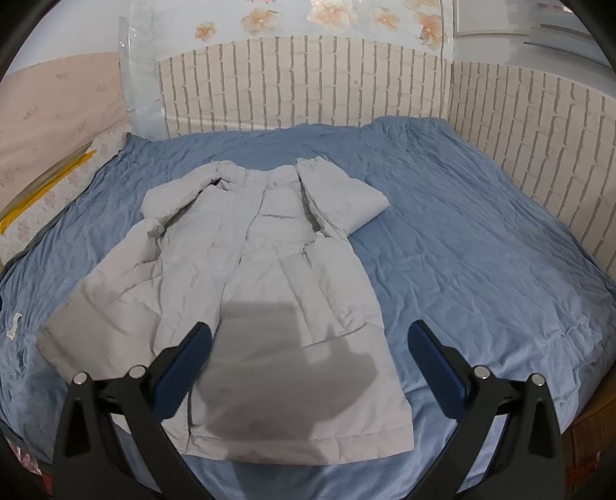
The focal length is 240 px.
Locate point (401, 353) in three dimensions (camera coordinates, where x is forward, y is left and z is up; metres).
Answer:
(0.299, -0.133, -0.141)

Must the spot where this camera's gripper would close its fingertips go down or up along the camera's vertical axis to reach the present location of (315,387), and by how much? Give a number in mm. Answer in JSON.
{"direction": "down", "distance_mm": 85}

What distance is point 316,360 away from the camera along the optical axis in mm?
220

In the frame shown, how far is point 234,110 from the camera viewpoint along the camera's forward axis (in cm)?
115.6

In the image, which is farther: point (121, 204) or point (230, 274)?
point (121, 204)

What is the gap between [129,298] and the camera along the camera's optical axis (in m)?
0.279

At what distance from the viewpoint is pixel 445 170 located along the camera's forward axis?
2.600 feet

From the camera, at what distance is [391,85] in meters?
1.076

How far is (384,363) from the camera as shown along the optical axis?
8.43 inches

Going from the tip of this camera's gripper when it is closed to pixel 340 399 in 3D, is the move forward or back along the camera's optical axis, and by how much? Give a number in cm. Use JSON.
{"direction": "forward", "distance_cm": 5.1}

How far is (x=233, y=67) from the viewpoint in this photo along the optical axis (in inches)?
38.34

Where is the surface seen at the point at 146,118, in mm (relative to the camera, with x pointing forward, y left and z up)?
(1052, 1030, 867)

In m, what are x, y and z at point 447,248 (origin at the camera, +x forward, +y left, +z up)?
(0.464, -0.310, 0.015)

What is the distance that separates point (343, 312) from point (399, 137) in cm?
110.4

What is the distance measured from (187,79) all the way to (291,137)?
783mm

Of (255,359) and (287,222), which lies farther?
(287,222)

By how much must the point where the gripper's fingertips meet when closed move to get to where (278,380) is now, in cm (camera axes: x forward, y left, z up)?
(7.1, 3.0, -8.2)

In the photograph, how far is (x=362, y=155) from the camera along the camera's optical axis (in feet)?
2.846

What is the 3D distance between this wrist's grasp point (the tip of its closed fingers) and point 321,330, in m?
0.142

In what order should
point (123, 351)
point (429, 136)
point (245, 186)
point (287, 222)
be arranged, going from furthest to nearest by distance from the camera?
point (429, 136), point (245, 186), point (287, 222), point (123, 351)

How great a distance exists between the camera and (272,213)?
49.0 cm

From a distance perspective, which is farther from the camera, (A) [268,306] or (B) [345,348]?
(A) [268,306]

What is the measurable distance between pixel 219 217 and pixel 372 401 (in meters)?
0.441

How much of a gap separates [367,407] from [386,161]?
2.864 feet

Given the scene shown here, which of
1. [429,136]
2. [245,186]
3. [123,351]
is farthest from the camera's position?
[429,136]

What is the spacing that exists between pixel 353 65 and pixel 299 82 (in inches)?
13.06

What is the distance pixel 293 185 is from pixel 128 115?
133.8 centimetres
